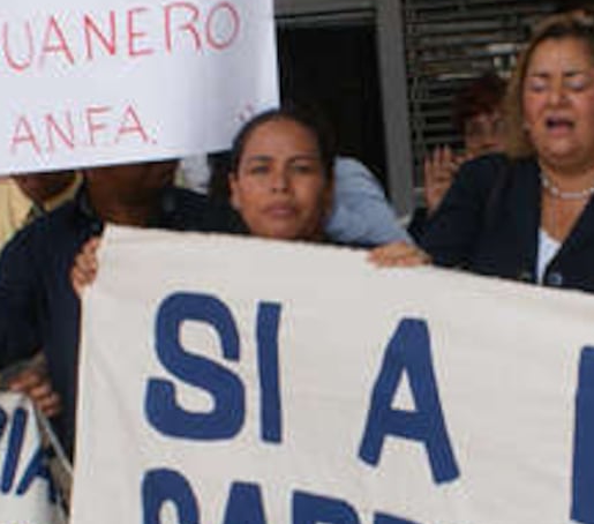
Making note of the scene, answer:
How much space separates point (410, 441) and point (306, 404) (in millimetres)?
229

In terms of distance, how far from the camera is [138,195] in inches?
133

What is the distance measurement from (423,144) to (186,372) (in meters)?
6.46

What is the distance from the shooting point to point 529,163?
3.25m

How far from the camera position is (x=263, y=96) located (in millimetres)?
3137

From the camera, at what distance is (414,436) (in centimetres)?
266

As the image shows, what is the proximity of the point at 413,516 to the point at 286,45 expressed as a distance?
6.67m

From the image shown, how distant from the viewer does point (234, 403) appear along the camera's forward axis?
9.52ft

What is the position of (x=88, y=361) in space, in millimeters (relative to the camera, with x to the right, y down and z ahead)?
(-407, 194, 3051)

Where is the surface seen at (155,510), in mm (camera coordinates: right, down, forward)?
(-272, 477, 2998)

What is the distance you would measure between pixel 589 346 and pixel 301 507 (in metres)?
0.65

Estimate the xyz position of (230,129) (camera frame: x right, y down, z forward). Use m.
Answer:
(-0.13, -0.26, 3.15)

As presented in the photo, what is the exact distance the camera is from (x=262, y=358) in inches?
113

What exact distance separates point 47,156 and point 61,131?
0.18 feet

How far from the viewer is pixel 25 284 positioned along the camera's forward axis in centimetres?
335

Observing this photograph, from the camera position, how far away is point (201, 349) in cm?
295

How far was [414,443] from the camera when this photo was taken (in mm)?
2657
